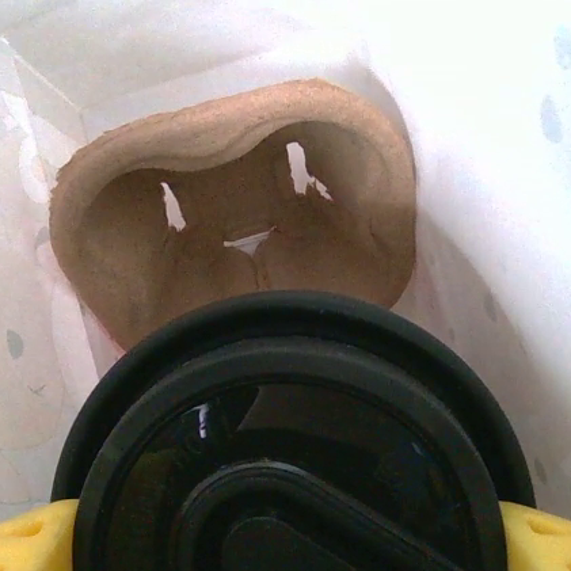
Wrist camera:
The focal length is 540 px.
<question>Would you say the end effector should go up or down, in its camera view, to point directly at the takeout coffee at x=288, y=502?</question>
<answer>up</answer>
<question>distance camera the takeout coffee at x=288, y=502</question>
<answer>3.1 inches</answer>
